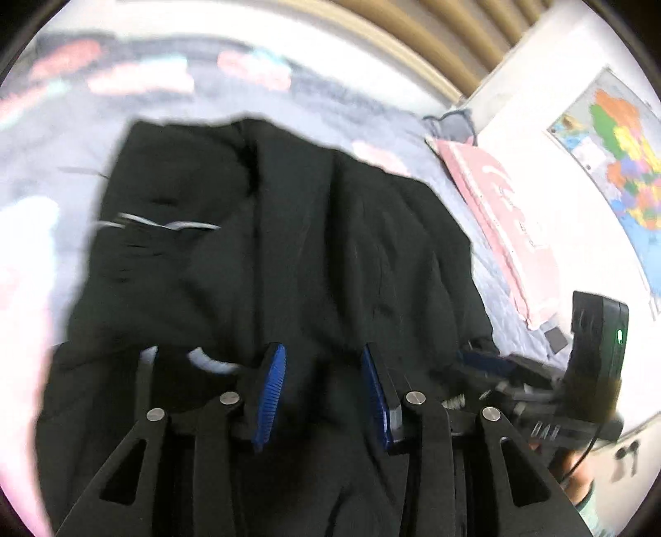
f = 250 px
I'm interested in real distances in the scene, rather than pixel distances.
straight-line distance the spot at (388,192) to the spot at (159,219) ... 18.9 cm.
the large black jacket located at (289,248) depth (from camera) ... 15.1 cm.
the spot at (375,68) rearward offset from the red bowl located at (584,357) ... Not in frame.
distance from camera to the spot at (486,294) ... 45.9 cm.
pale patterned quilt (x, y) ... (207,91)
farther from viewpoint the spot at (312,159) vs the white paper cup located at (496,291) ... Not found.
